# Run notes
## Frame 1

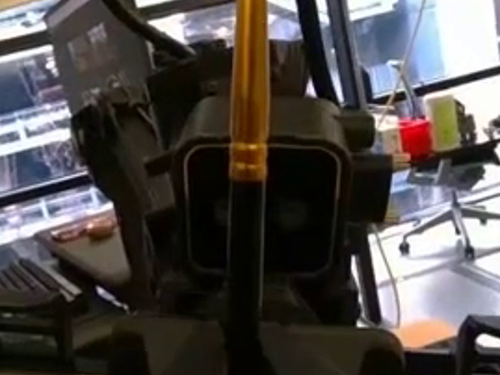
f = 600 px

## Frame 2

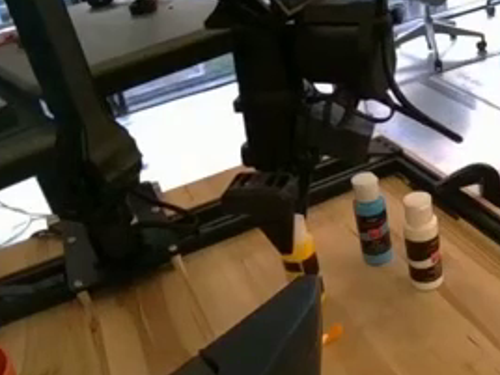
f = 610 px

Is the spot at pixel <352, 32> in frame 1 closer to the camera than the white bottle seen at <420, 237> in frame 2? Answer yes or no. no
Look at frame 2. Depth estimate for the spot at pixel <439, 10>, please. 384 cm
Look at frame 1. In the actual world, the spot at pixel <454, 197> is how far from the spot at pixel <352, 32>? 116 cm
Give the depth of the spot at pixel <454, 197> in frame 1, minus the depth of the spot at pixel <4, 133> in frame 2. 256 cm
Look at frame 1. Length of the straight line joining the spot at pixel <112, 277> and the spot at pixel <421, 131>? 174 cm
